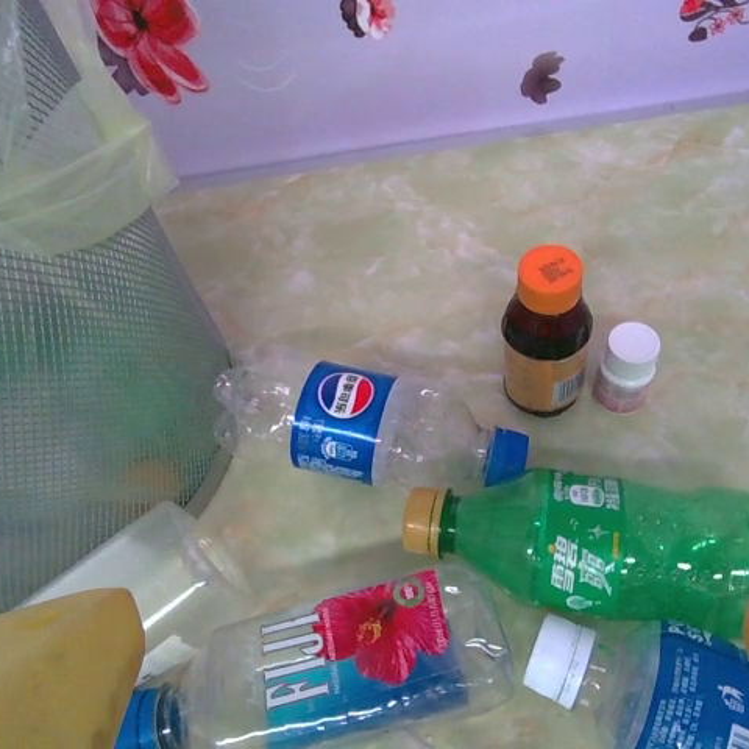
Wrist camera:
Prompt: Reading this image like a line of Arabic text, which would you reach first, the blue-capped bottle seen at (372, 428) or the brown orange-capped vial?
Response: the brown orange-capped vial

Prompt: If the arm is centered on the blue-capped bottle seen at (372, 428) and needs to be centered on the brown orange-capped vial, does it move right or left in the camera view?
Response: right

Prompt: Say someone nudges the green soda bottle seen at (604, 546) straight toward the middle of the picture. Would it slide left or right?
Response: left

